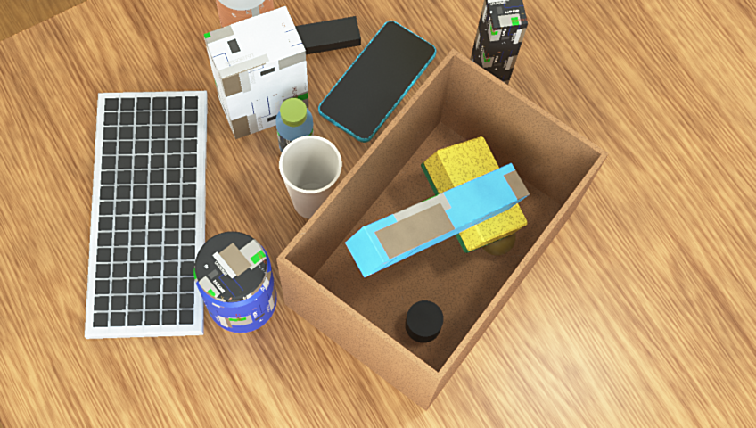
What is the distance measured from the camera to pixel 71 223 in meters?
1.22

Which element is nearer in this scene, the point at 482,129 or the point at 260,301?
the point at 260,301

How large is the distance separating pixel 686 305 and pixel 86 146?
730 mm

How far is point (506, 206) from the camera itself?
3.652 ft

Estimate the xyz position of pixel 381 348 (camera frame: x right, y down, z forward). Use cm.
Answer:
(0.3, 13.5, 105.5)

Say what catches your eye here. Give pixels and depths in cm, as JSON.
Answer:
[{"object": "keyboard", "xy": [147, 215], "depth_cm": 121.6}, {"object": "cup", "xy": [310, 172], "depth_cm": 122.3}]

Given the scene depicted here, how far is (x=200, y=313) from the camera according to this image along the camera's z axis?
3.864 feet

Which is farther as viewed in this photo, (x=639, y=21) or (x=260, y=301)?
(x=639, y=21)

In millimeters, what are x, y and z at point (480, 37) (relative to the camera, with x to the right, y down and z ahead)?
(115, -199, 1184)

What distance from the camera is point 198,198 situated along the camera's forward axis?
1.23 meters

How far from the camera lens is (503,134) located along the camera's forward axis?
1199 mm

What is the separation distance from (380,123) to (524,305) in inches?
10.98

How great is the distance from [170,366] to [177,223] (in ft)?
0.54

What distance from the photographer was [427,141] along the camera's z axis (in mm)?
1272

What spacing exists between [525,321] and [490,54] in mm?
305

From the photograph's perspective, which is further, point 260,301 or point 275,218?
point 275,218

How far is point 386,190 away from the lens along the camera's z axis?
1.25 metres

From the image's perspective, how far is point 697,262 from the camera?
1.23 m
